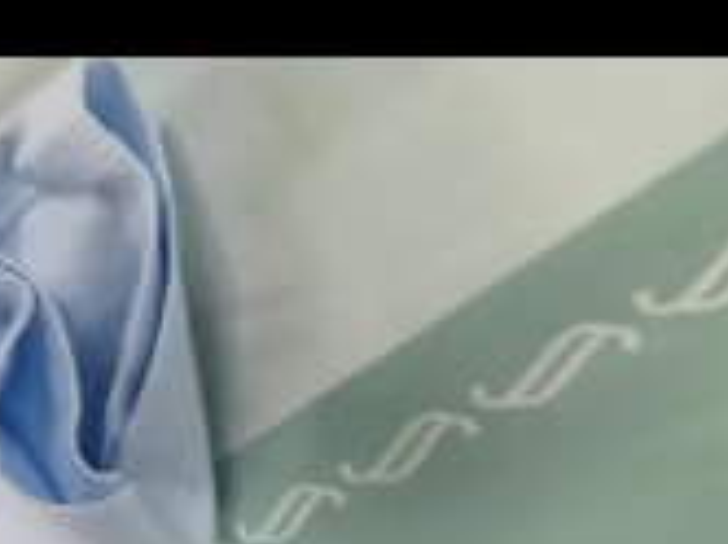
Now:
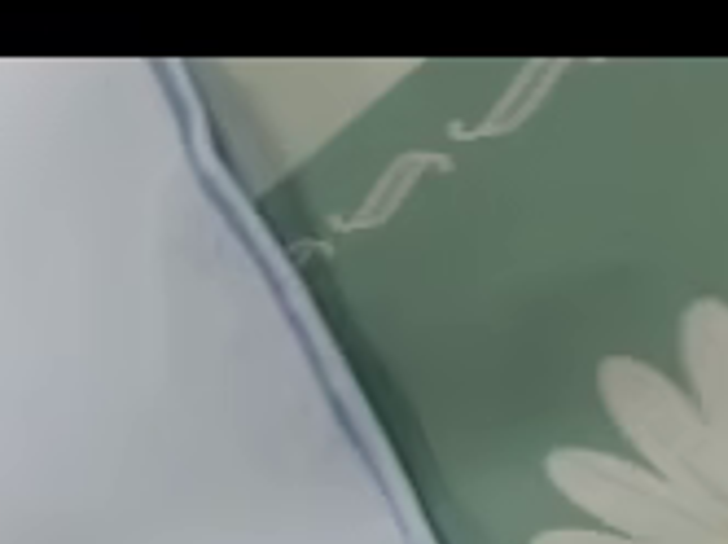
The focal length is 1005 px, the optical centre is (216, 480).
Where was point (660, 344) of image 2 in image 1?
out of view
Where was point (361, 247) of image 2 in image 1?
out of view
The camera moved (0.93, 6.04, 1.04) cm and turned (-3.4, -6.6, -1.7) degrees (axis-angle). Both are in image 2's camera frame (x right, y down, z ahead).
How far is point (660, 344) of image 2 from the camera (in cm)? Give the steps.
Match in image 1: out of view, so can't triangulate
Depth: about 19.8 cm
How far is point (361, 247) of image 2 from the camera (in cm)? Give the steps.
Match in image 1: out of view, so can't triangulate
Depth: about 23.7 cm
